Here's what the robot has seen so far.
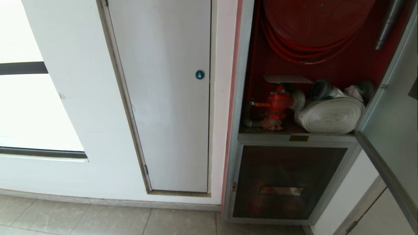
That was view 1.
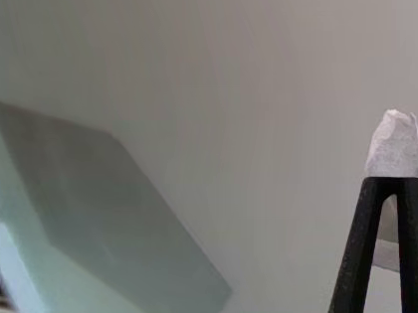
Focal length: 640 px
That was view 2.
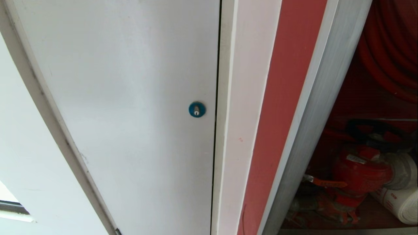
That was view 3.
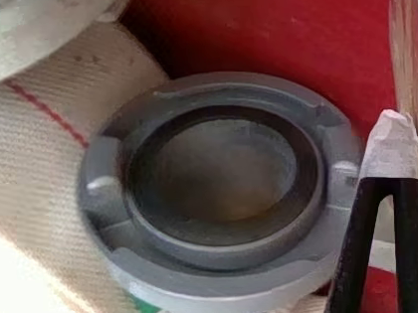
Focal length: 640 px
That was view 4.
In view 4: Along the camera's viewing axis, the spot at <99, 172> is 9.6in out.
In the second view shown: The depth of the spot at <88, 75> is 16.4in.
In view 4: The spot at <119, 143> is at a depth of 9.9in.
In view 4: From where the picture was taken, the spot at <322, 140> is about 9.9in away.
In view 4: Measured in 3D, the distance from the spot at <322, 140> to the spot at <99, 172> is 3.2in.
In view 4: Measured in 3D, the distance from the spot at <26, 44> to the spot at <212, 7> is 4.4in.
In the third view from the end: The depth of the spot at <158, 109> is 15.0in.
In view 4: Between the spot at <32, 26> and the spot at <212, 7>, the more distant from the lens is the spot at <212, 7>.
